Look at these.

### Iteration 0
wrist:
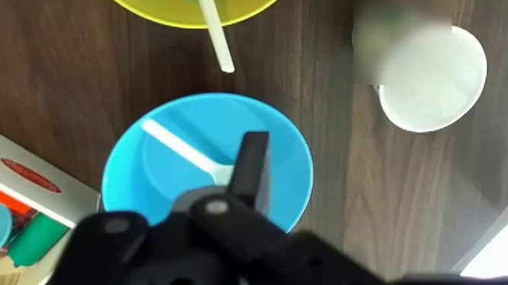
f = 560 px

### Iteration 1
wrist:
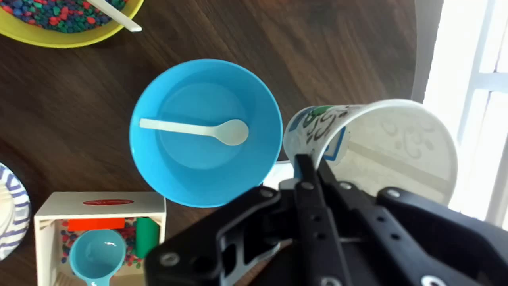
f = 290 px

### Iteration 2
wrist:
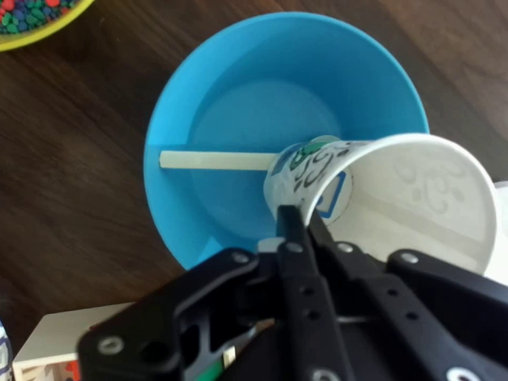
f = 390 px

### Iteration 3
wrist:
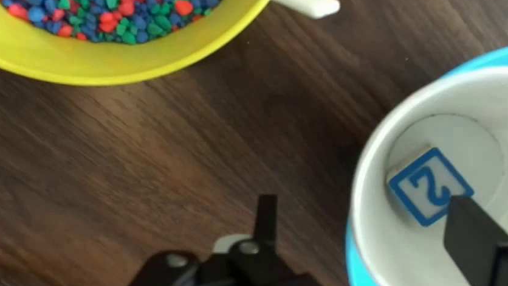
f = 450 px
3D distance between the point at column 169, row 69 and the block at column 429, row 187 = 14.9 centimeters
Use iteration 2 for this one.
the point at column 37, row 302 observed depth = 27.6 centimeters
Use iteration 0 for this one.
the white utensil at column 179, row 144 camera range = 47.8 centimeters
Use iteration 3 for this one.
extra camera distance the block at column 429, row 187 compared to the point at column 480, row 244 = 10.2 centimeters
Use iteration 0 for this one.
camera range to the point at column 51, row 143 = 51.9 centimeters
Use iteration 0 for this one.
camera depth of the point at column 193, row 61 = 49.7 centimeters
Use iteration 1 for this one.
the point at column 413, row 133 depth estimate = 18.5 centimeters
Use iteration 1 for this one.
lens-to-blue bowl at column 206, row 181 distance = 39.2 centimeters
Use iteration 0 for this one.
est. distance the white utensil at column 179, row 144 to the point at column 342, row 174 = 18.9 centimeters
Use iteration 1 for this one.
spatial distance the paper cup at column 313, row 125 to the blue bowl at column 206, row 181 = 23.4 centimeters
